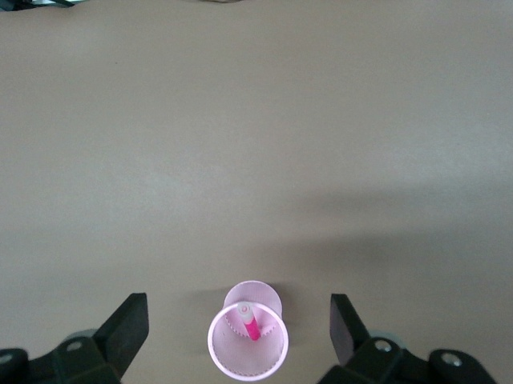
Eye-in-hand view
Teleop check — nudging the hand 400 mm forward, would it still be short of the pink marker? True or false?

False

